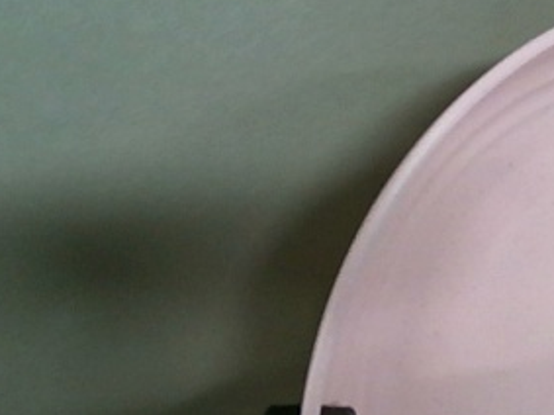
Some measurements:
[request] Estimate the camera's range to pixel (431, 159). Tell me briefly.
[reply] About 157 millimetres.
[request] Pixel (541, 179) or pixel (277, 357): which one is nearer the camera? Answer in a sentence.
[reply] Pixel (541, 179) is nearer the lens.
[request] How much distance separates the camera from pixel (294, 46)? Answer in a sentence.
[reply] Its depth is about 185 millimetres.
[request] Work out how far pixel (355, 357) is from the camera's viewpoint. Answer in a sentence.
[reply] Pixel (355, 357) sits about 164 millimetres away.
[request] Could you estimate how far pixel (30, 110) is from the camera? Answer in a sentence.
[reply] Its depth is about 177 millimetres.
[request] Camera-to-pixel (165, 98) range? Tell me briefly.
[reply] 181 millimetres, roughly.
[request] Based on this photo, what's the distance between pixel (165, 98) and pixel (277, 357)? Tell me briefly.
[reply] Approximately 70 millimetres.
